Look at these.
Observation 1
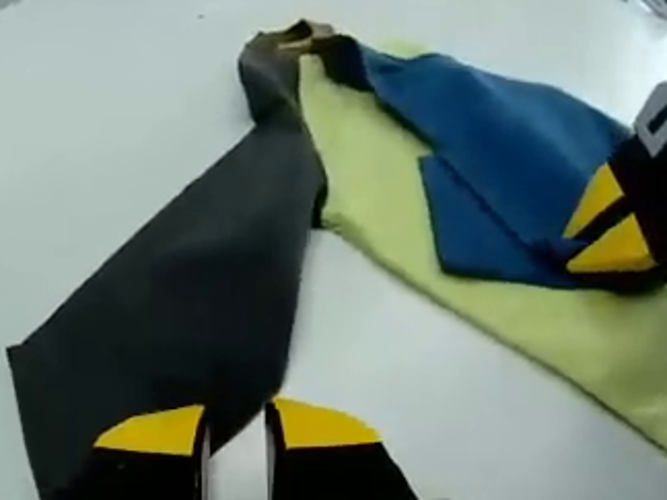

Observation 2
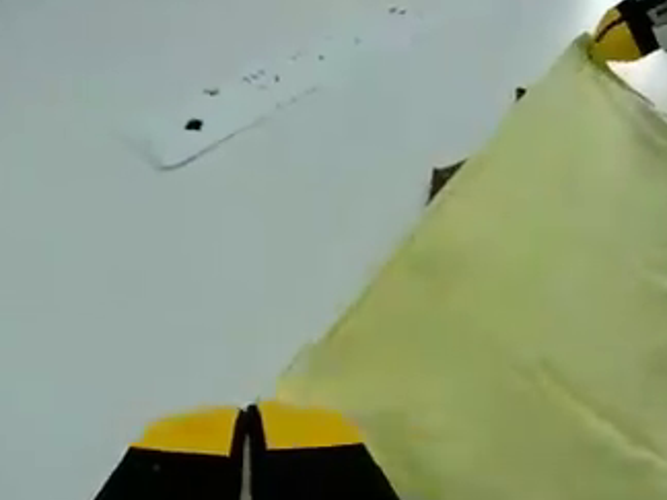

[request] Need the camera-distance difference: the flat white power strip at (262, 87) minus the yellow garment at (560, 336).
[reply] 10.3 centimetres
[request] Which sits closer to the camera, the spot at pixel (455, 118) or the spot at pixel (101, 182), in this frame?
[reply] The spot at pixel (101, 182)
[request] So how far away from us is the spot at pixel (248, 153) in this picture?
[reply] 21.9 centimetres
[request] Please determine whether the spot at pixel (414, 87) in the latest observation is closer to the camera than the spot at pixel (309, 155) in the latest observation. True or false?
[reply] False
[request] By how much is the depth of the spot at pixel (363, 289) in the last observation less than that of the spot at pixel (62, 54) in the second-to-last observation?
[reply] 23.0 centimetres
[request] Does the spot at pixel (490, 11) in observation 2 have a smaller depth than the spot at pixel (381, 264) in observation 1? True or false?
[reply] False
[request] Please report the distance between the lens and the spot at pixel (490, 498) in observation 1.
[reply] 14.2 centimetres
